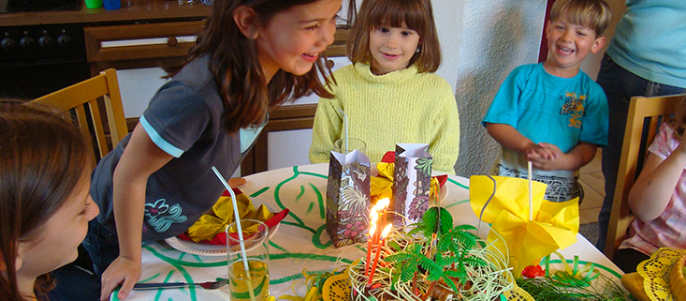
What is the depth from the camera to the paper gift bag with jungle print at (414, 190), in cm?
94.0
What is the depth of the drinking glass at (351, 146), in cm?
98.4
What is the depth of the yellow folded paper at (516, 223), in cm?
87.6
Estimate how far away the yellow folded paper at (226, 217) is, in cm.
97.2
